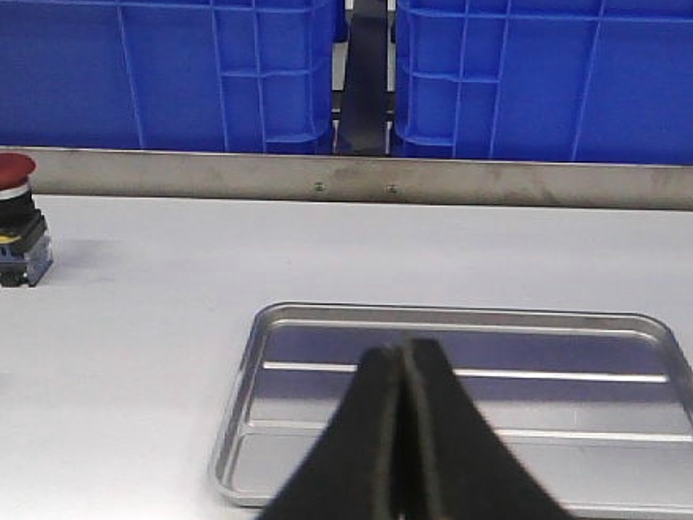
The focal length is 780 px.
<question>Tell me whether the jaws would still fall short of the tray at 567,406 once pushed 46 cm along their axis. Yes or no?</question>
<answer>No.</answer>
<question>Tell me whether the tray at 567,406 is left or right of the end effector.</question>
<answer>Right.</answer>
